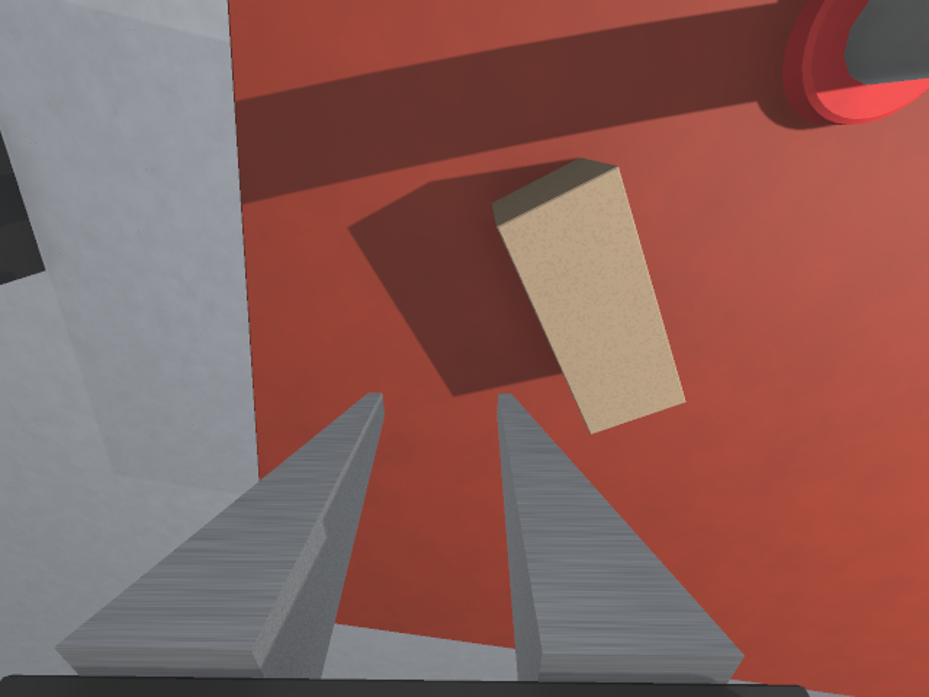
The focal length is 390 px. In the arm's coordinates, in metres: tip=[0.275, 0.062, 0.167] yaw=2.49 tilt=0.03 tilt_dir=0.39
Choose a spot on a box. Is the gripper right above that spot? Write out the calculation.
Box: pixel (591, 291)
Spot straight below the gripper: (460, 256)
Error right in the picture ~ 0.081 m
Error up in the picture ~ 0.003 m
Picture right, in the arm's axes = (cos(yaw), sin(yaw)) = (cos(2.49), sin(2.49)) = (-0.795, 0.606)
Picture up, in the arm's axes = (-sin(yaw), cos(yaw)) = (-0.606, -0.795)
Move = error right * picture right + error up * picture up = 0.081 * (-0.795, 0.606) + 0.003 * (-0.606, -0.795) = (-0.066, 0.047) m
Goal = tip + move = (0.275, 0.062) + (-0.066, 0.047) = (0.209, 0.109) m
Distance to move = sqrt((-0.066)**2 + 0.047**2) = 0.081 m
Lined up (within 0.02 m)? 0.081 >= 0.02, so no
